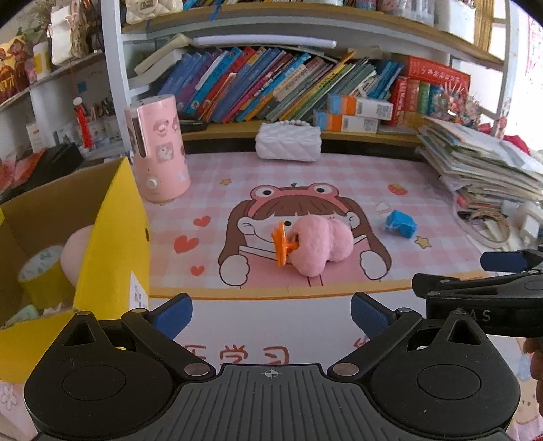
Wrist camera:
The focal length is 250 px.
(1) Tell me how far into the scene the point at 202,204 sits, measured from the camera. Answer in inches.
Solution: Roughly 14.8 inches.
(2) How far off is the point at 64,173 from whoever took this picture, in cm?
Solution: Roughly 50.0 centimetres.
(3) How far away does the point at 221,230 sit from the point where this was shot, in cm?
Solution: Roughly 32.8 centimetres.
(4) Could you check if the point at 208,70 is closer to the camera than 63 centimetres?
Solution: Yep.
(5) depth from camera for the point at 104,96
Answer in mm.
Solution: Roughly 641 millimetres.
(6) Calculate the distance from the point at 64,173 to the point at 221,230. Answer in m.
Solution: Roughly 0.550 metres.
